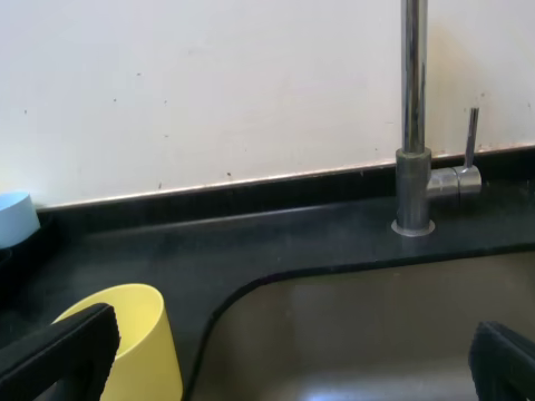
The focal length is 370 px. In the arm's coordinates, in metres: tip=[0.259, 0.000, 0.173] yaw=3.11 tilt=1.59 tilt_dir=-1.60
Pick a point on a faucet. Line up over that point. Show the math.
Faucet: pixel (415, 113)
Where the gripper would land: below the image
Error right in the image ≈ 0.112 m
Error up in the image ≈ 0.305 m
Image right, in the arm's axes = (cos(yaw), sin(yaw)) = (cos(3.11), sin(3.11)) = (-1.000, 0.032)
Image up, in the arm's axes = (-sin(yaw), cos(yaw)) = (-0.032, -1.000)
Move = error right × image right + error up × image up = 0.112 × (-1.000, 0.032) + 0.305 × (-0.032, -1.000) = (-0.122, -0.301) m
Target = tip + move = (0.259, 0.000) + (-0.122, -0.301) = (0.137, -0.301) m
Distance to move = √((-0.122)² + (-0.301)²) = 0.325 m
Lined up before the move (within 0.02 m)? 0.325 ≥ 0.02, so no
